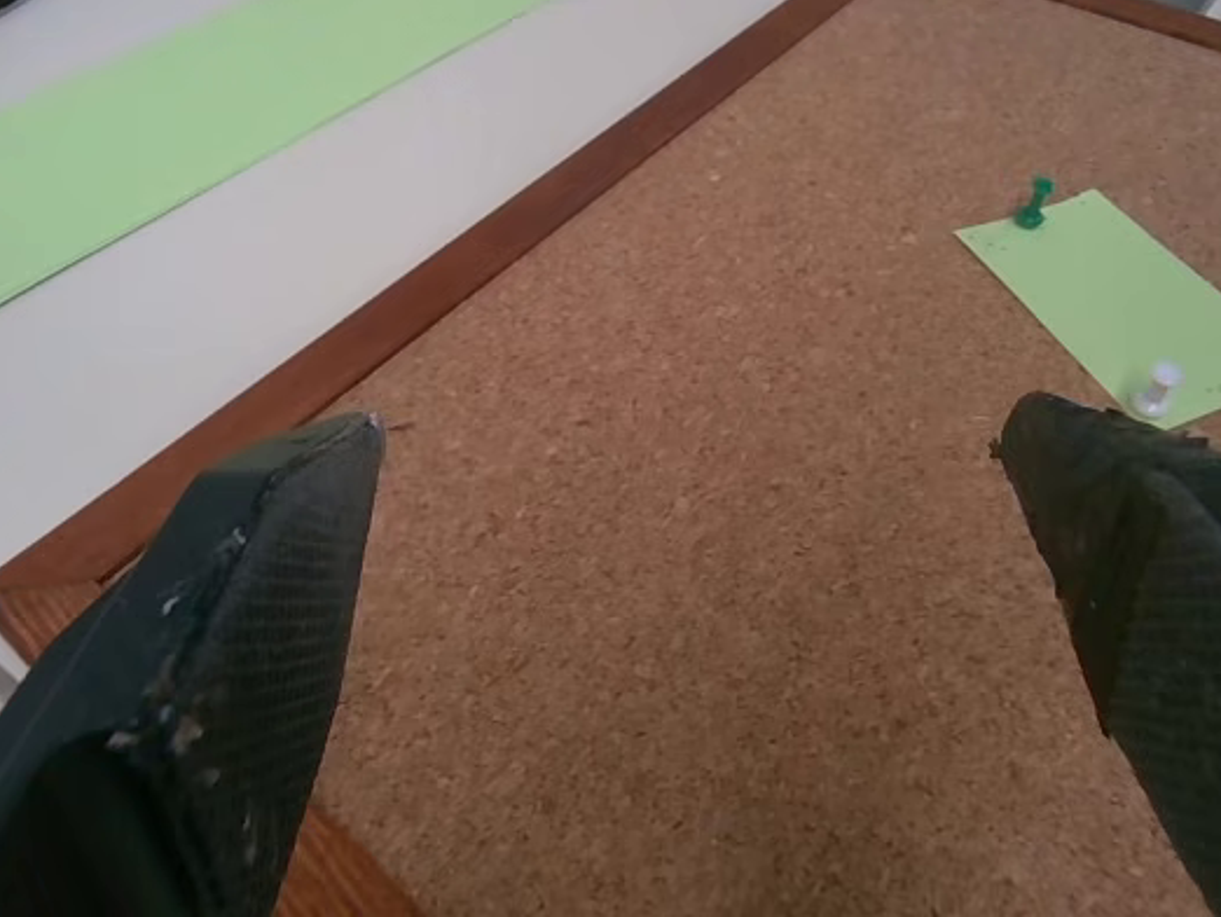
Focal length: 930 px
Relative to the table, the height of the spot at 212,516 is 11 centimeters.
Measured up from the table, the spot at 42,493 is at 0 centimeters.
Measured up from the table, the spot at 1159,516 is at 11 centimeters.
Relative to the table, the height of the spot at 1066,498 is 10 centimeters.
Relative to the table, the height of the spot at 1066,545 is 10 centimeters.
